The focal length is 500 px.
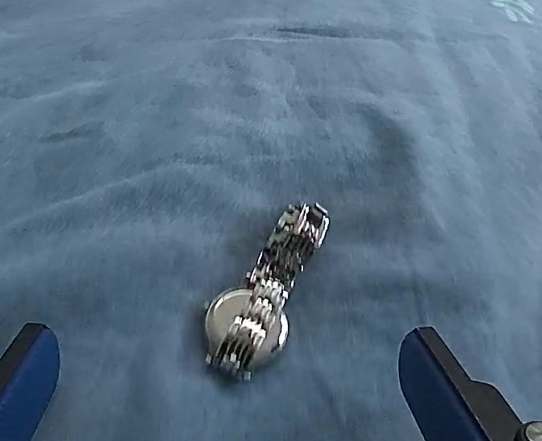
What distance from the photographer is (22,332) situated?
0.101 metres

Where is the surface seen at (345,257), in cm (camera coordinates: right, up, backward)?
(2.2, -1.1, -14.7)

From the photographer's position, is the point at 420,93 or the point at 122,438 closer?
the point at 122,438

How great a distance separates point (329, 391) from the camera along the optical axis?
124mm

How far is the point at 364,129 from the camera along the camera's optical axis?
179mm

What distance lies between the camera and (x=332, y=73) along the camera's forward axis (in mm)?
195

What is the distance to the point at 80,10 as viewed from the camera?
0.659 feet

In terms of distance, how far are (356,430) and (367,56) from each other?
0.155 metres

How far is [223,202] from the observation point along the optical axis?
0.497ft

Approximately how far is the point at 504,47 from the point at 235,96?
16.3 cm

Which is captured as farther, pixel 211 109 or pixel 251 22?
pixel 251 22

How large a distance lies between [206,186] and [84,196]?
0.038m

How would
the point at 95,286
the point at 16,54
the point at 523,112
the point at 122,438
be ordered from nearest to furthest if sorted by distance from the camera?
1. the point at 122,438
2. the point at 95,286
3. the point at 16,54
4. the point at 523,112

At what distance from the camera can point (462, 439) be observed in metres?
0.080

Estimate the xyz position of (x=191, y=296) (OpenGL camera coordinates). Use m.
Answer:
(-0.021, -0.021, -0.133)

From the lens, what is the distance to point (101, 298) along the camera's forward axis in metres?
0.128

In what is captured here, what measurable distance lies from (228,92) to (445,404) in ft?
0.437

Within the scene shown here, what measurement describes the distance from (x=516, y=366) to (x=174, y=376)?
0.331 feet

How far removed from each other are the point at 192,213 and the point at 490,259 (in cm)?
9.9

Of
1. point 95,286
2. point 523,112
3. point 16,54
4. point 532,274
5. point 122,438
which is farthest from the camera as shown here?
point 523,112

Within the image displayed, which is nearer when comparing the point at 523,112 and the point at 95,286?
the point at 95,286

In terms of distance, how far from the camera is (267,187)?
0.157m

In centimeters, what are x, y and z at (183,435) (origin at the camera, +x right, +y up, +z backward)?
(-2.0, -5.3, -11.2)
